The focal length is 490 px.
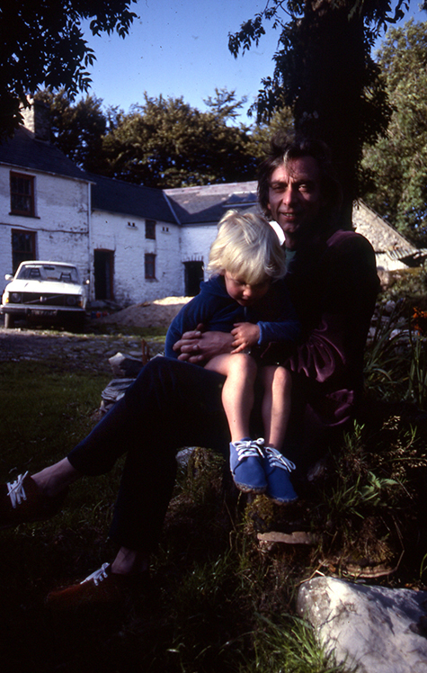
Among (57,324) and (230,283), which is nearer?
(230,283)

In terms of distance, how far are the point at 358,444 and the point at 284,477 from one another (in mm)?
650

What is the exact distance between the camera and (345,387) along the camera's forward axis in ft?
7.03

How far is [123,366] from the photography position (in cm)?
627

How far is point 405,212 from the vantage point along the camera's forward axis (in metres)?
22.4

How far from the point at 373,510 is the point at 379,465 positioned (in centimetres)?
26

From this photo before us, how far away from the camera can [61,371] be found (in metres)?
7.64

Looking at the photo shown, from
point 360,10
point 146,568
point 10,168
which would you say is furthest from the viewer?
point 10,168

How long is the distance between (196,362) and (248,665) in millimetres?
1188

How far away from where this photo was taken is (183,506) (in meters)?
2.72

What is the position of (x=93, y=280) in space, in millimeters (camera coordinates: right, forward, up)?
(-5363, 21844, 2501)

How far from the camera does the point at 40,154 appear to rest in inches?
795

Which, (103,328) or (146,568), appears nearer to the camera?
(146,568)

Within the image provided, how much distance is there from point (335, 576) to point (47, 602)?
1.21m

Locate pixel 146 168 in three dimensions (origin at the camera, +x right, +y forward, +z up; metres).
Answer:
(-4.52, 33.34, 11.39)

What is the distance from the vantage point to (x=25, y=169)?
1894cm

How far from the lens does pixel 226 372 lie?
7.03 ft

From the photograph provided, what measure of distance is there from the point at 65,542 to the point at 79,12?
12.9 ft

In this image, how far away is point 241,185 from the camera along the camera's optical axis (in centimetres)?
2812

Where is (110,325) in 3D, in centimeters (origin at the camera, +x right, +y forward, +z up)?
(-330, 1565, 36)

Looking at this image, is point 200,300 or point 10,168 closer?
point 200,300

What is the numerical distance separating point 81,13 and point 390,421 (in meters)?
3.89

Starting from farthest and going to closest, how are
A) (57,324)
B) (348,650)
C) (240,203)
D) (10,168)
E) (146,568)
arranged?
1. (240,203)
2. (10,168)
3. (57,324)
4. (146,568)
5. (348,650)
